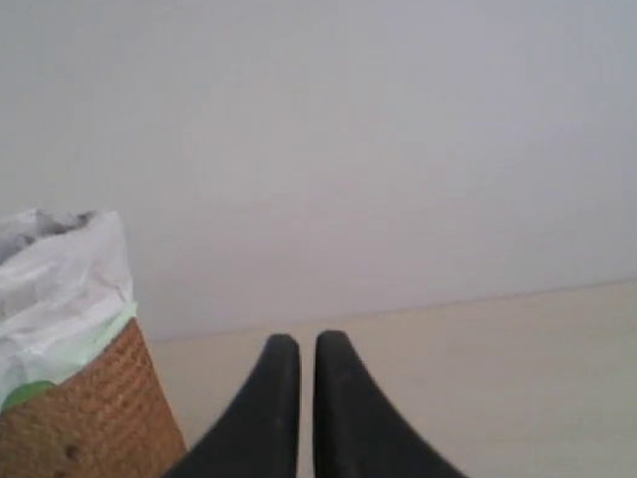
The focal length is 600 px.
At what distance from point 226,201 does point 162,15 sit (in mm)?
217

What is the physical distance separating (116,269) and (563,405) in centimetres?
36.6

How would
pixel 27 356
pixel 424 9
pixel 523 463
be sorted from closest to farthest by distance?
pixel 27 356 → pixel 523 463 → pixel 424 9

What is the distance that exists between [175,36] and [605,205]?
481mm

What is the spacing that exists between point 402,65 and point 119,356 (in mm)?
382

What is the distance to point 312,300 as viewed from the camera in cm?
74.6

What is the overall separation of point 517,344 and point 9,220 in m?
0.501

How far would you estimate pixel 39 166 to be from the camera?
0.749m

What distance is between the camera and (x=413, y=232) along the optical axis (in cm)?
68.0

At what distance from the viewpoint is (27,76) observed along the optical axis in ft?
2.297

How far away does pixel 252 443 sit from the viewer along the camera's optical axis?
7.9 cm

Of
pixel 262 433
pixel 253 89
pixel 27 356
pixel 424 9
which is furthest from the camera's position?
pixel 253 89

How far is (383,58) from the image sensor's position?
60.5cm

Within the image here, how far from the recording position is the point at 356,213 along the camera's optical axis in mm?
685

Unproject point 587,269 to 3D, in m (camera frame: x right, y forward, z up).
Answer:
(0.284, 0.647, -0.032)

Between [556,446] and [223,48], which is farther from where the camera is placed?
[223,48]

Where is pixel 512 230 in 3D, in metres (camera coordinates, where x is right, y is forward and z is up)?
(0.208, 0.651, 0.009)

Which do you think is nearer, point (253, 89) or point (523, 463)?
point (523, 463)

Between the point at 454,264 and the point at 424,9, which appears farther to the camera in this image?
the point at 454,264

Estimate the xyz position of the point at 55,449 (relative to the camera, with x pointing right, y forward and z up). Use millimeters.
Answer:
(-178, 415, -142)

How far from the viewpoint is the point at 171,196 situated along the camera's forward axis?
2.389 feet

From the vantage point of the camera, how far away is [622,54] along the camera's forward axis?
557mm

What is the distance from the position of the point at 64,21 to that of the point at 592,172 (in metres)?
0.586
